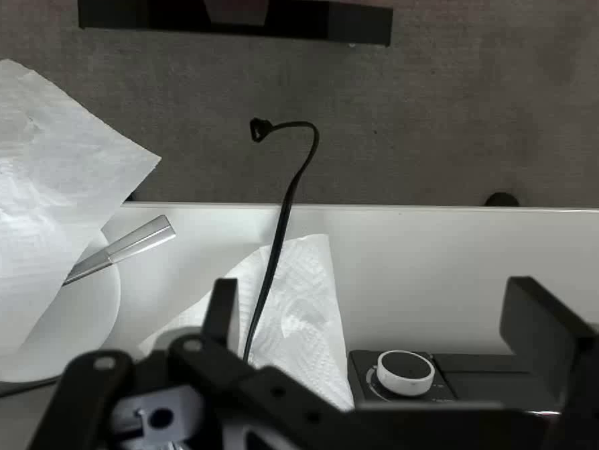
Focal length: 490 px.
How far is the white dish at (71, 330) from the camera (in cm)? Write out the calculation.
Physical size ≈ 12.0 cm
Edge pixels: (32, 381), (117, 269)
Size in the image = √((117 - 32)² + (381 - 269)²) = 141 px
Distance = focal length · physical size / size in the image = 490 · 12.0 / 141 = 41.7 cm
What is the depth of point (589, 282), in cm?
44.2
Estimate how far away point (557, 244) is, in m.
0.431
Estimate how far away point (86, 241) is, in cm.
34.8
